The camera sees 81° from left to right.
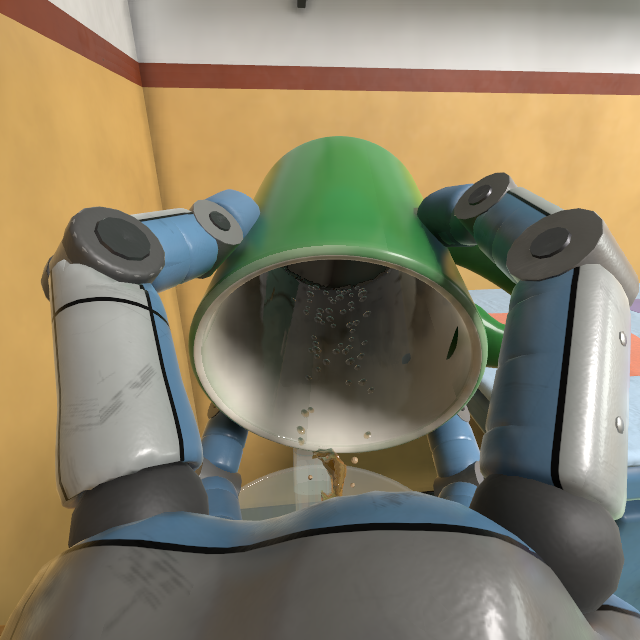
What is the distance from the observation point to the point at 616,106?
2.721 ft

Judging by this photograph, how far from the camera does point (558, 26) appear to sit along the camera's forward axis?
75.7 cm

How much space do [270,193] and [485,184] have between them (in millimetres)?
62

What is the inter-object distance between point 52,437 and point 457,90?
3.007 ft

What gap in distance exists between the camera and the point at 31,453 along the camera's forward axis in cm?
36.1

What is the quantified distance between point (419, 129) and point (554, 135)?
315 millimetres

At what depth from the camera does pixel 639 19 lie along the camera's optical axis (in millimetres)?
768

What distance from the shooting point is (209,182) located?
79.9 cm

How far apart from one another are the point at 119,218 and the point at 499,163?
965 mm

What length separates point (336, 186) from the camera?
0.336 ft

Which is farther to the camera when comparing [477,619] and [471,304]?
[471,304]

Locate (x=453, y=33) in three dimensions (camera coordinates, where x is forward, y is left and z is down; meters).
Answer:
(0.742, -0.265, -0.569)

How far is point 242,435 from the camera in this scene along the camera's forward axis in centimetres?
12.8

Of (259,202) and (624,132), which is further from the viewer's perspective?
(624,132)

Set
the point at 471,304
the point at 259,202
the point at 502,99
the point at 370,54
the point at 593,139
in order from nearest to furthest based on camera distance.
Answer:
the point at 471,304, the point at 259,202, the point at 370,54, the point at 502,99, the point at 593,139

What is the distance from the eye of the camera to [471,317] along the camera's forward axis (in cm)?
8.6

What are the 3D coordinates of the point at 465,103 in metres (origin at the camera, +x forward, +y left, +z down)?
(0.793, -0.309, -0.460)

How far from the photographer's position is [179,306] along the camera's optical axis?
0.901m

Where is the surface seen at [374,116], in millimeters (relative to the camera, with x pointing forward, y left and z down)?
(784, -114, -427)

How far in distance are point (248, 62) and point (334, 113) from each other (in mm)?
190

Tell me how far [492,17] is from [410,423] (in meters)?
0.937

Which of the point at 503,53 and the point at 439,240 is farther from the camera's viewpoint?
the point at 503,53

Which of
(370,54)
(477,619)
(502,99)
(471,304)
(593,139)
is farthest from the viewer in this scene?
(593,139)
